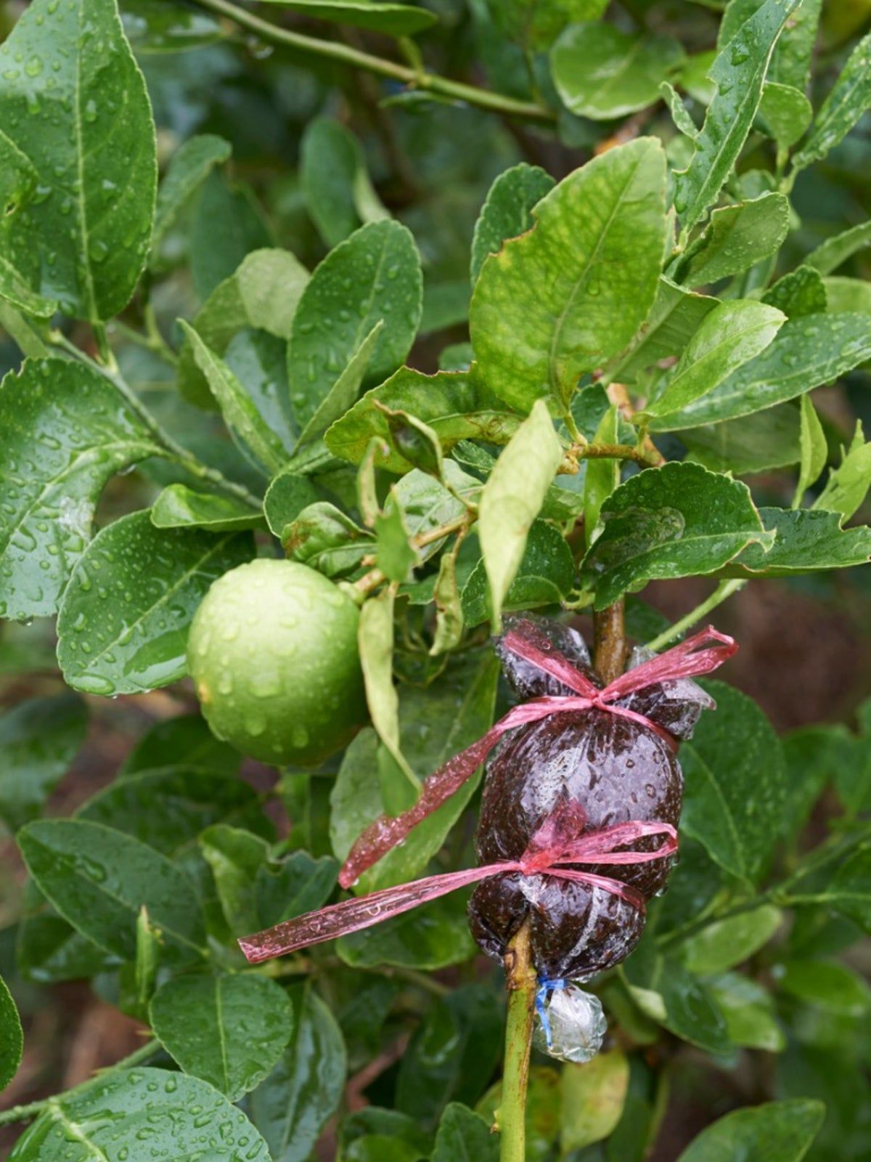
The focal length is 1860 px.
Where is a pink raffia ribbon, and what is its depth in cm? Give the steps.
Pixel: (431, 888)
Opposite edges: (239, 944), (671, 829)
Size in pixels = √((671 − 239)² + (944 − 829)²) = 447 px
Real size ≈ 11.1 cm
Depth = focal length × real size ÷ size in pixels = 1860 × 11.1 ÷ 447 = 46.2 cm
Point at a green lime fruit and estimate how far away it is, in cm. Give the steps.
Pixel: (278, 664)
Opposite edges: (250, 563), (308, 764)
Size in pixels = √((308 − 250)² + (764 − 563)²) = 209 px
Real size ≈ 4.9 cm
Depth = focal length × real size ÷ size in pixels = 1860 × 4.9 ÷ 209 = 43.6 cm
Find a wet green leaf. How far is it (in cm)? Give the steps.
Pixel: (574, 279)
Opposite edges: (499, 395), (657, 142)
Size in pixels = √((657 − 499)² + (395 − 142)²) = 298 px
Real size ≈ 7.2 cm
Depth = focal length × real size ÷ size in pixels = 1860 × 7.2 ÷ 298 = 44.9 cm
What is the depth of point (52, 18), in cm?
51.6
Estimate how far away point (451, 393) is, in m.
0.466
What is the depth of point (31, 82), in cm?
51.8
